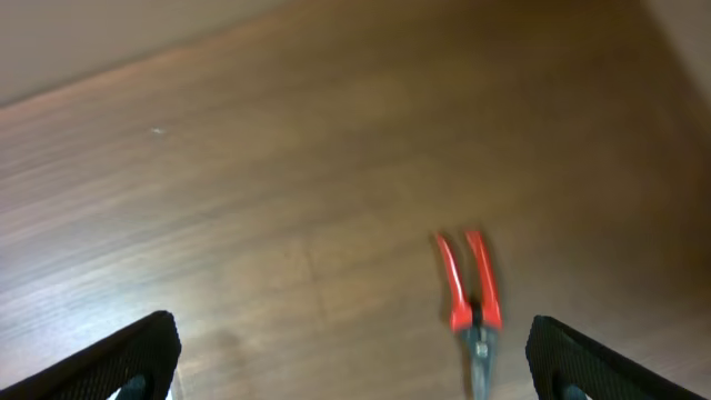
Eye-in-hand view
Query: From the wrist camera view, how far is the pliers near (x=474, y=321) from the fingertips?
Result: 313 millimetres
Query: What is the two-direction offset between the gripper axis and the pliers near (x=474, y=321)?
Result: 124 millimetres right / 195 millimetres down
